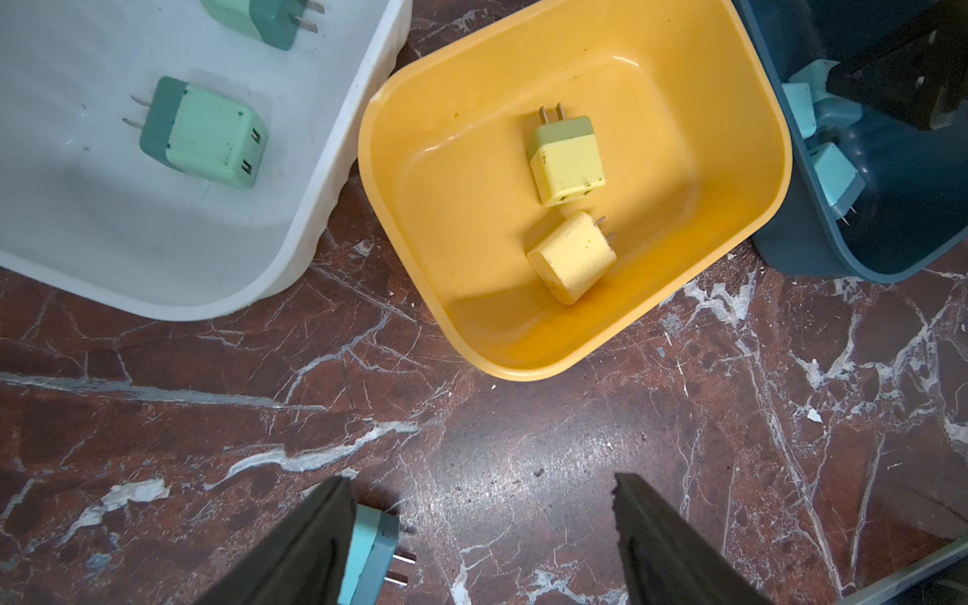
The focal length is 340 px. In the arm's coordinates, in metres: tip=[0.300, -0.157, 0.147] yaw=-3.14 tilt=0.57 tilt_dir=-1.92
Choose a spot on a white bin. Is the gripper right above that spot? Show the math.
White bin: pixel (166, 244)
Spot straight below the gripper: (438, 394)
Error right in the image ~ -0.159 m
Error up in the image ~ 0.087 m
Image right, in the arm's axes = (cos(yaw), sin(yaw)) = (cos(-3.14), sin(-3.14)) = (-1.000, -0.002)
Image up, in the arm's axes = (-sin(yaw), cos(yaw)) = (0.002, -1.000)
Move = error right * image right + error up * image up = -0.159 * (-1.000, -0.002) + 0.087 * (0.002, -1.000) = (0.159, -0.087) m
Target = tip + move = (0.300, -0.157) + (0.159, -0.087) = (0.459, -0.244) m
Distance to move = sqrt(0.159**2 + (-0.087)**2) = 0.181 m
Lined up (within 0.02 m)? 0.181 >= 0.02, so no
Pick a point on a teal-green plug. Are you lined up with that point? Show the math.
Teal-green plug: pixel (203, 133)
Spot straight below the gripper: (438, 394)
Error right in the image ~ -0.128 m
Error up in the image ~ 0.139 m
Image right, in the arm's axes = (cos(yaw), sin(yaw)) = (cos(-3.14), sin(-3.14)) = (-1.000, -0.002)
Image up, in the arm's axes = (-sin(yaw), cos(yaw)) = (0.002, -1.000)
Move = error right * image right + error up * image up = -0.128 * (-1.000, -0.002) + 0.139 * (0.002, -1.000) = (0.128, -0.139) m
Target = tip + move = (0.300, -0.157) + (0.128, -0.139) = (0.428, -0.296) m
Distance to move = sqrt(0.128**2 + (-0.139)**2) = 0.189 m
Lined up (within 0.02 m)? 0.189 >= 0.02, so no
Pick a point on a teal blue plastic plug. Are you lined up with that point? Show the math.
Teal blue plastic plug: pixel (374, 543)
Spot straight below the gripper: (438, 394)
Error right in the image ~ -0.037 m
Error up in the image ~ -0.072 m
Image right, in the arm's axes = (cos(yaw), sin(yaw)) = (cos(-3.14), sin(-3.14)) = (-1.000, -0.002)
Image up, in the arm's axes = (-sin(yaw), cos(yaw)) = (0.002, -1.000)
Move = error right * image right + error up * image up = -0.037 * (-1.000, -0.002) + (-0.072) * (0.002, -1.000) = (0.037, 0.072) m
Target = tip + move = (0.300, -0.157) + (0.037, 0.072) = (0.337, -0.085) m
Distance to move = sqrt(0.037**2 + 0.072**2) = 0.081 m
Lined up (within 0.02 m)? 0.081 >= 0.02, so no
